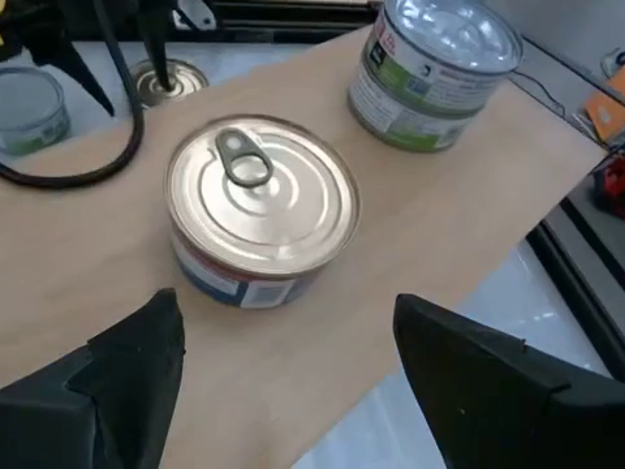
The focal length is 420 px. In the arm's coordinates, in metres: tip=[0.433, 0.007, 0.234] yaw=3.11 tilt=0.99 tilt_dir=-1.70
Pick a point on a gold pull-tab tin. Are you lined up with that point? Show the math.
Gold pull-tab tin: at (264, 207)
Where the gripper would land if it went straight down: (252, 395)
Gap right in the image ~ -0.001 m
Gap up in the image ~ 0.064 m
Image right, in the arm's axes = (cos(yaw), sin(yaw)) = (cos(3.11), sin(3.11)) = (-1.000, 0.032)
Image up, in the arm's axes = (-sin(yaw), cos(yaw)) = (-0.032, -1.000)
Move = gap right * image right + gap up * image up = -0.001 * (-1.000, 0.032) + 0.064 * (-0.032, -1.000) = (-0.001, -0.064) m
Target = tip + move = (0.433, 0.007) + (-0.001, -0.064) = (0.432, -0.057) m
Length of the move = sqrt((-0.001)**2 + (-0.064)**2) = 0.064 m
Lined up (within 0.02 m)? 0.064 >= 0.02, so no
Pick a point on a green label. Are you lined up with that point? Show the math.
Green label: at (406, 89)
Where the gripper would land if it went straight down: (252, 395)
Gap right in the image ~ 0.081 m
Gap up in the image ~ 0.159 m
Image right, in the arm's axes = (cos(yaw), sin(yaw)) = (cos(3.11), sin(3.11)) = (-1.000, 0.032)
Image up, in the arm's axes = (-sin(yaw), cos(yaw)) = (-0.032, -1.000)
Move = gap right * image right + gap up * image up = 0.081 * (-1.000, 0.032) + 0.159 * (-0.032, -1.000) = (-0.086, -0.156) m
Target = tip + move = (0.433, 0.007) + (-0.086, -0.156) = (0.347, -0.149) m
Length of the move = sqrt((-0.086)**2 + (-0.156)**2) = 0.178 m
Lined up (within 0.02 m)? 0.178 >= 0.02, so no
